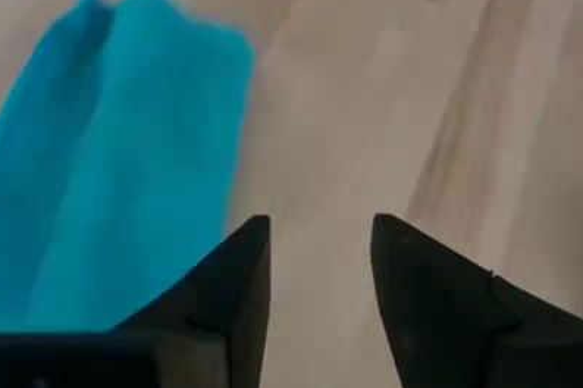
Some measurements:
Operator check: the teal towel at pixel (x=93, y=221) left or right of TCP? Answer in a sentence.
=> Relative to my fingers, the teal towel at pixel (x=93, y=221) is on my left.
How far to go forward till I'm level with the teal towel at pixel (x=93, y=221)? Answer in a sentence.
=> The forward distance from the fingertips along the gripper's axis to the teal towel at pixel (x=93, y=221) is 7.8 centimeters.
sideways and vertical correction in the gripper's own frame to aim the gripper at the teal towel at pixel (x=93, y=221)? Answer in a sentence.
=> The sideways and vertical offset from the gripper's axis to the teal towel at pixel (x=93, y=221) is 8.4 centimeters to the left and 3.5 centimeters down.
